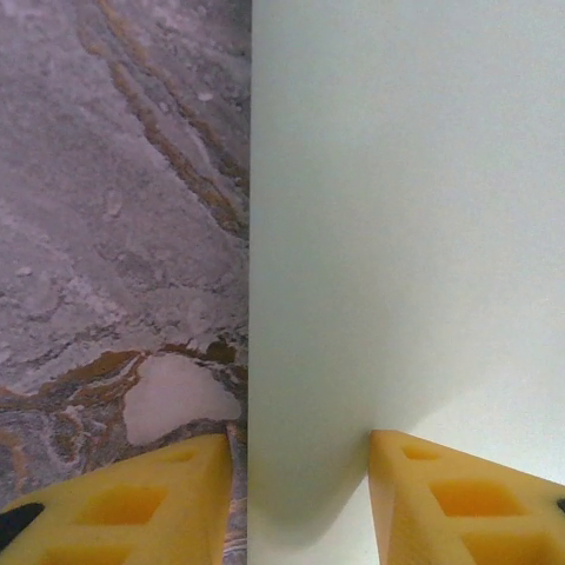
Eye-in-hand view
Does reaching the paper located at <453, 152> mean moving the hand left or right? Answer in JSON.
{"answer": "right"}
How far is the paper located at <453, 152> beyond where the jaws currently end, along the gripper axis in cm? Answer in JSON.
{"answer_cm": 1.8}
